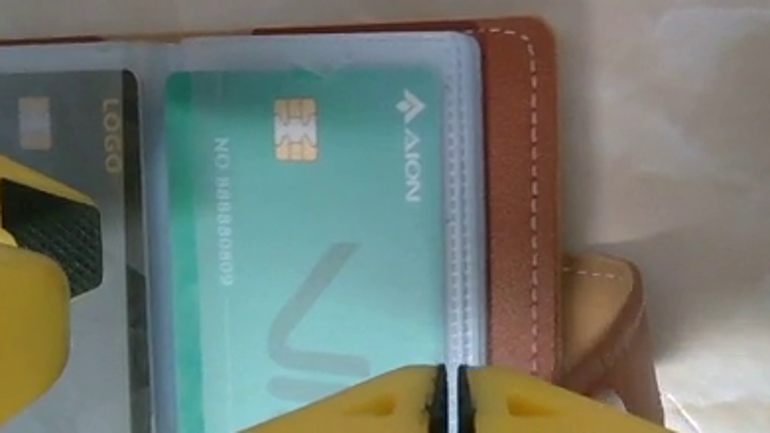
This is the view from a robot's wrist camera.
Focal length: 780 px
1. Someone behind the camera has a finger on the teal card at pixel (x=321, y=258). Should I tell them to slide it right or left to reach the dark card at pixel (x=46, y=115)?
left
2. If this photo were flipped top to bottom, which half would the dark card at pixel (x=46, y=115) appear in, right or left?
left
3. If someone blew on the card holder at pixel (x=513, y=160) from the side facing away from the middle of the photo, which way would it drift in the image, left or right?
left
